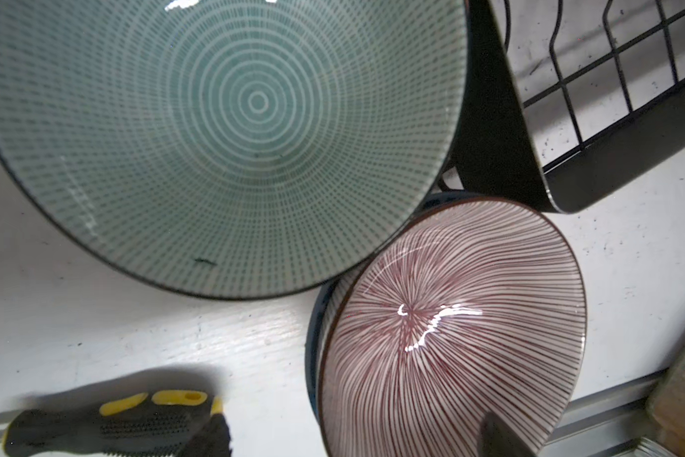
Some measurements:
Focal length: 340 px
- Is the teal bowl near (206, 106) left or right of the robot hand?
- left
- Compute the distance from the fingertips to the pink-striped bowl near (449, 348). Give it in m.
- about 0.088m
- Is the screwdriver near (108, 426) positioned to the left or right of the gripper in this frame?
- left
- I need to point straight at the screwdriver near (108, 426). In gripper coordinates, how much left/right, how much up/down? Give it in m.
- left 0.102m, down 0.043m
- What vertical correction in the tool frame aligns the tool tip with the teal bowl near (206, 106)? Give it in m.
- up 0.073m
